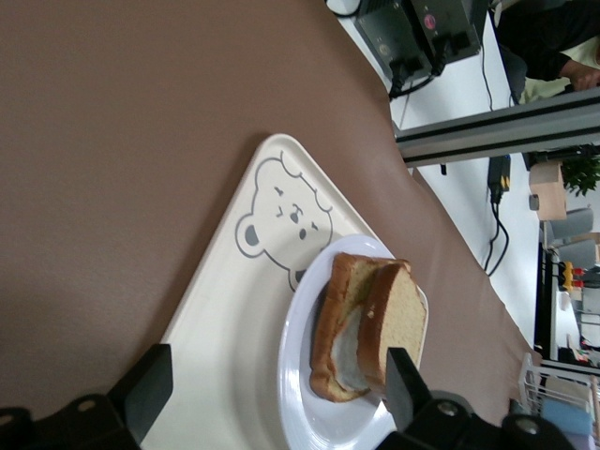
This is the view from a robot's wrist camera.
Q1. Which sits in front relative to the camera, the spot at pixel (x=515, y=321) or the plate at (x=300, y=394)?
(a) the spot at pixel (x=515, y=321) (b) the plate at (x=300, y=394)
A1. b

Q2. The spot at pixel (x=17, y=146) closer than the spot at pixel (x=378, y=68)?
(a) No (b) Yes
A2. b

Q3. please estimate depth for the spot at pixel (x=245, y=393)
(a) 11 inches (b) 7 inches (c) 17 inches
A3. a

Q4. Tell me the distance from the camera to the spot at pixel (x=354, y=47).
(a) 16 inches (b) 28 inches
A4. a

Q5. I want to know how far the spot at pixel (x=477, y=384) is from the camera.
(a) 29 inches (b) 14 inches
A5. a

Q6. How far is the plate at (x=300, y=394) away from the spot at pixel (x=477, y=384)?
(a) 37 inches (b) 24 inches
A6. b

Q7. How far is the spot at pixel (x=139, y=201) from me, looking through this camera?
(a) 14 inches (b) 9 inches (c) 6 inches (d) 21 inches
A7. b

